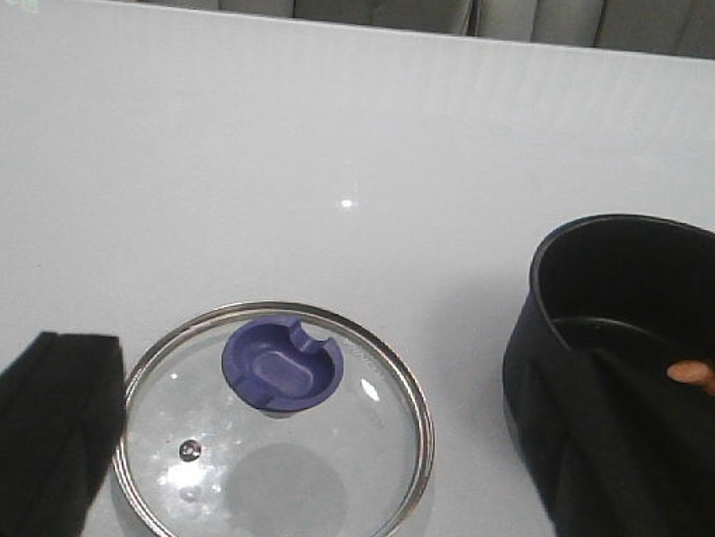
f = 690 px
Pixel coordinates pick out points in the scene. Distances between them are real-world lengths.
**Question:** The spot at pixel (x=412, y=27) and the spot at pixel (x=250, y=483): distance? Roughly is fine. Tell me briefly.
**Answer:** It's about 0.84 meters.

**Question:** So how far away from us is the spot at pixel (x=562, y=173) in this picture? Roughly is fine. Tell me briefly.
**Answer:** I'd say 0.64 meters.

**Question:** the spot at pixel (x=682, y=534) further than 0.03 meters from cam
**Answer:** Yes

